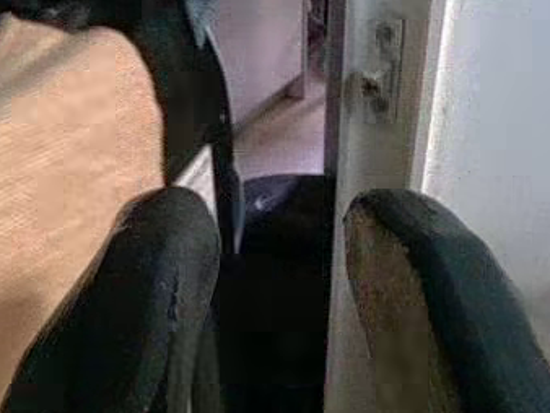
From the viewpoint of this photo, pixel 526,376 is 0.06 m away.
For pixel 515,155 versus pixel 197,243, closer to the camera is pixel 197,243.
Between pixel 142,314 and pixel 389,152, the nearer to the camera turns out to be pixel 142,314.
